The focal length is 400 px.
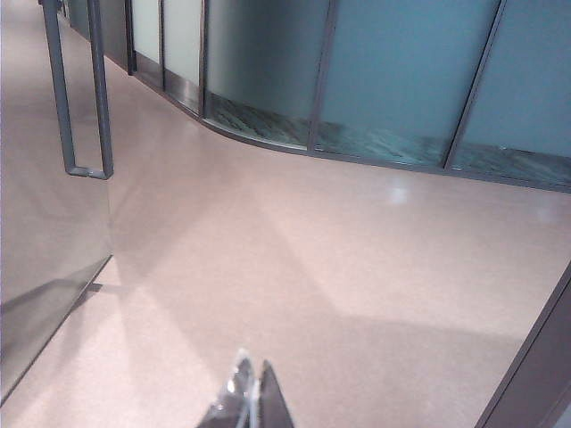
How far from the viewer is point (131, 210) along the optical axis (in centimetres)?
175.0

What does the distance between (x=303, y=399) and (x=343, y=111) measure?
73.66 inches

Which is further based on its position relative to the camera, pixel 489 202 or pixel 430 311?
pixel 489 202

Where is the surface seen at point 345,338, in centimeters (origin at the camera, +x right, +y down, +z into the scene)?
(16.5, 38.7, 127.1)

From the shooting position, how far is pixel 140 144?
2370 millimetres

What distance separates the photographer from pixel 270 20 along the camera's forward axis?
2.334 meters

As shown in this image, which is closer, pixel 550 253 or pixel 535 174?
pixel 550 253

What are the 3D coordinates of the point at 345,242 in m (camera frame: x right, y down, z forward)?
(0.230, 0.118, 1.763)

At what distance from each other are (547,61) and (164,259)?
2.381 m

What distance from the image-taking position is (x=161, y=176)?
2.064 metres

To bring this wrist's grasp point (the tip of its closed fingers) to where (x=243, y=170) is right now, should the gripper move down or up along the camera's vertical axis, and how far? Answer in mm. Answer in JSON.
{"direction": "up", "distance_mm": 286}

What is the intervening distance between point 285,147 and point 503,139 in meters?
1.397

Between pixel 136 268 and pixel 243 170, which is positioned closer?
pixel 136 268

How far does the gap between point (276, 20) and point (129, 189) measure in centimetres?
127.0

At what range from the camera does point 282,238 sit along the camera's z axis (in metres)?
1.715

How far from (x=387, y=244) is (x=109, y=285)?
3.681 feet

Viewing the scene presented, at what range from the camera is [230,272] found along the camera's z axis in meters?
1.473

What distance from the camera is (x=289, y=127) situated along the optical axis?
103.20 inches

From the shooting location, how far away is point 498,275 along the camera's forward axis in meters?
1.697

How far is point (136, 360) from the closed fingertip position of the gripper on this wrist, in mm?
1141

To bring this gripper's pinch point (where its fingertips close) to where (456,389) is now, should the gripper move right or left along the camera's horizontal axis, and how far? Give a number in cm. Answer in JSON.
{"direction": "right", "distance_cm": 47.6}

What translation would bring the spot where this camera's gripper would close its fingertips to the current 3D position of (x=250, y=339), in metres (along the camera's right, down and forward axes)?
(-0.119, 0.334, 1.118)

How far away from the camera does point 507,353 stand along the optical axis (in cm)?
131.7

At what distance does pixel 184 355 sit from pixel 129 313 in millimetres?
242

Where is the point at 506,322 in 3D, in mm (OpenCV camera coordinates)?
(759, 383, 1451)
